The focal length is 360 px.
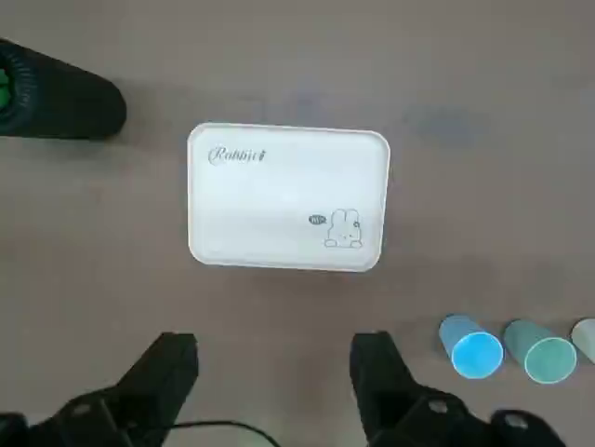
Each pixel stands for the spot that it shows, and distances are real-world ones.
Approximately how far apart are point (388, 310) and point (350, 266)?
0.336ft

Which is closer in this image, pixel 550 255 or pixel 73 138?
pixel 73 138

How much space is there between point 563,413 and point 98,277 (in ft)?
2.792

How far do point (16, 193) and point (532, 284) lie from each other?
851 mm

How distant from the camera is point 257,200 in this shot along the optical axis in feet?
1.861

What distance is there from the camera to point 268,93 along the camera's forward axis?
53.5cm

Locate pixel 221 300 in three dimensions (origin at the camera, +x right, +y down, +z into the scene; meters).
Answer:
(-0.132, 0.122, 0.602)

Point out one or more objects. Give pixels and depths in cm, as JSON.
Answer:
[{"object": "white tray", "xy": [289, 197], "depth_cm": 56.6}]

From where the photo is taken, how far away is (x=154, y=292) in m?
0.599

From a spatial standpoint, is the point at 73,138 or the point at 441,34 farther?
the point at 441,34

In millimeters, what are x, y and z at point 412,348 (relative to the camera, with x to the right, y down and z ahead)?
(193, 209, 619)

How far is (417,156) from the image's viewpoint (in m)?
0.552

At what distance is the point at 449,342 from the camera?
55.6cm

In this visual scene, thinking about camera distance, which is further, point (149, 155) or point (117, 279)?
point (117, 279)

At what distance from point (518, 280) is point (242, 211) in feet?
1.536

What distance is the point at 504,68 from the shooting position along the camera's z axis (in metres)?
0.525

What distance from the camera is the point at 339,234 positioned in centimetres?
57.8

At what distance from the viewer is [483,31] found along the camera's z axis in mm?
515
